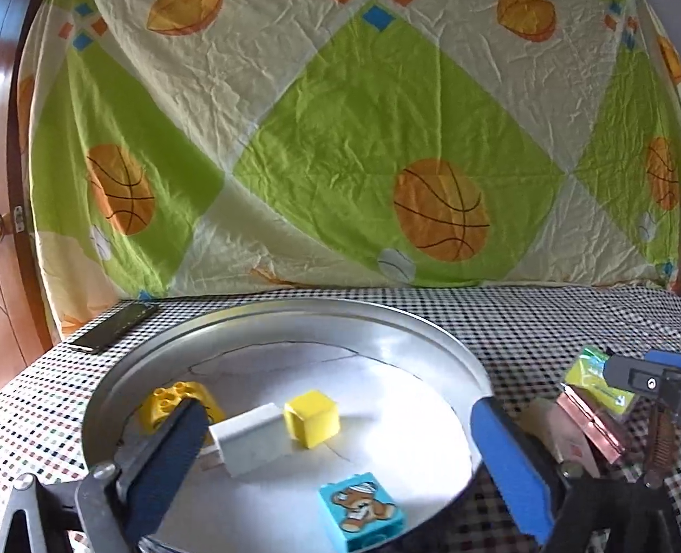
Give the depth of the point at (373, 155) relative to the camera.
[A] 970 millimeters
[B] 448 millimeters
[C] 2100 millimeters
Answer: B
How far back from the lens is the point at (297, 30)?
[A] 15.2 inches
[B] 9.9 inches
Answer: A
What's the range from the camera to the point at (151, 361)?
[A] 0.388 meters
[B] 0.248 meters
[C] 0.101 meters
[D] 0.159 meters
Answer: B
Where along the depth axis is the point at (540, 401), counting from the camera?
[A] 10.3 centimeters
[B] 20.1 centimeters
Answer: B
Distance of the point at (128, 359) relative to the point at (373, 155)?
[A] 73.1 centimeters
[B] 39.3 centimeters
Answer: B
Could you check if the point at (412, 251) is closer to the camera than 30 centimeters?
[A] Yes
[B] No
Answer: B
